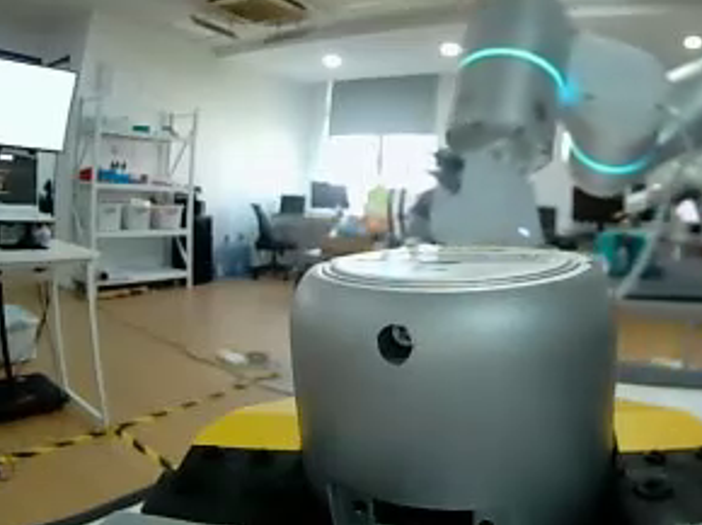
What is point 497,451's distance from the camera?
6.6cm

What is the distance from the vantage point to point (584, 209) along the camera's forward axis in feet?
14.043

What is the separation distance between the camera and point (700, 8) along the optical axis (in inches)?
108.87

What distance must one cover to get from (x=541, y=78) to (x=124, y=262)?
486.0 cm

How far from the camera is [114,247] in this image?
453.5 centimetres

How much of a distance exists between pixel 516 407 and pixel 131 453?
81.88 inches

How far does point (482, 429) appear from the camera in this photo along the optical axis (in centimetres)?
6.6

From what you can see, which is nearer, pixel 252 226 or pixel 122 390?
pixel 122 390

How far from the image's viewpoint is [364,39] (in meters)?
4.532

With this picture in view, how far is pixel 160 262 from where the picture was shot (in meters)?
5.005

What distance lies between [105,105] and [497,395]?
5155 millimetres

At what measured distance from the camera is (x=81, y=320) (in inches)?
133.27

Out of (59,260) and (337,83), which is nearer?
(59,260)

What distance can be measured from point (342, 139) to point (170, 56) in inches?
82.91

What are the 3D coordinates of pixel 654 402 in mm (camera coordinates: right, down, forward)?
(377, 198, 564)

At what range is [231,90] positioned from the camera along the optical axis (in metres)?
5.351

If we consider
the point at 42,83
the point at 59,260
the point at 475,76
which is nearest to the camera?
the point at 475,76

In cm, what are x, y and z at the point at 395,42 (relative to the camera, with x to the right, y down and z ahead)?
(37.1, -206.7, 451.8)

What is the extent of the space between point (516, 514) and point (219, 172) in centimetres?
559.9

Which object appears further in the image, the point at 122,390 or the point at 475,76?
the point at 122,390

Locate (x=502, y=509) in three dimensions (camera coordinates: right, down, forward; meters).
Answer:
(0.020, 0.037, 0.067)

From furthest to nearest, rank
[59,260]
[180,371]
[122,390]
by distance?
[180,371]
[122,390]
[59,260]

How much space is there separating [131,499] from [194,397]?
2185 millimetres
